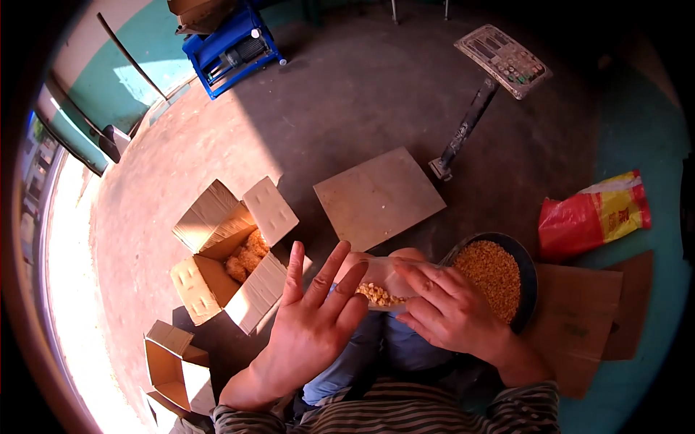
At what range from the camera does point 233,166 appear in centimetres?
101.6

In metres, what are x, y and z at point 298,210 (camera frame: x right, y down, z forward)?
(-0.256, -0.003, 0.908)

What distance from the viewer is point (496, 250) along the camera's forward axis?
0.568 m

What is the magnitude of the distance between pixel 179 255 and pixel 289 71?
1390 mm

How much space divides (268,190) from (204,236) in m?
0.287

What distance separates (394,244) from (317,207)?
0.342 meters

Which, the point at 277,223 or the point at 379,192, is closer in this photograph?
the point at 277,223

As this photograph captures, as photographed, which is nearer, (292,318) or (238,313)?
(292,318)

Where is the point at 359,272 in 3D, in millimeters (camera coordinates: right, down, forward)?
(-1, 65, 232)

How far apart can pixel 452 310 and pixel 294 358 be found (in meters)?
0.167

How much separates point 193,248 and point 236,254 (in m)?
0.243

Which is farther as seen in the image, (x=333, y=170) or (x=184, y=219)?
(x=333, y=170)

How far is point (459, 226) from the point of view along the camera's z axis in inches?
36.39

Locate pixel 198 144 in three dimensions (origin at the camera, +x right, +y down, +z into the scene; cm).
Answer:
(-101.0, -41.7, 107.8)

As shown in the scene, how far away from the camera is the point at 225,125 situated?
1129 mm

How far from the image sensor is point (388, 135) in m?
1.043

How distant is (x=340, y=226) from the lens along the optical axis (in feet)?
2.598

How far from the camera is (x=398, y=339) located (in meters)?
0.373

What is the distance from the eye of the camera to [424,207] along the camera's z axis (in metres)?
0.821

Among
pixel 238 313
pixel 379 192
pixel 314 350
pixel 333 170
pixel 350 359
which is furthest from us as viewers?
pixel 333 170

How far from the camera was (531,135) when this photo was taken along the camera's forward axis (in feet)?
3.636

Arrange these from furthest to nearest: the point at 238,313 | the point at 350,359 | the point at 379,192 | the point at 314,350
1. the point at 379,192
2. the point at 238,313
3. the point at 350,359
4. the point at 314,350

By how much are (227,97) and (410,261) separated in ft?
5.498
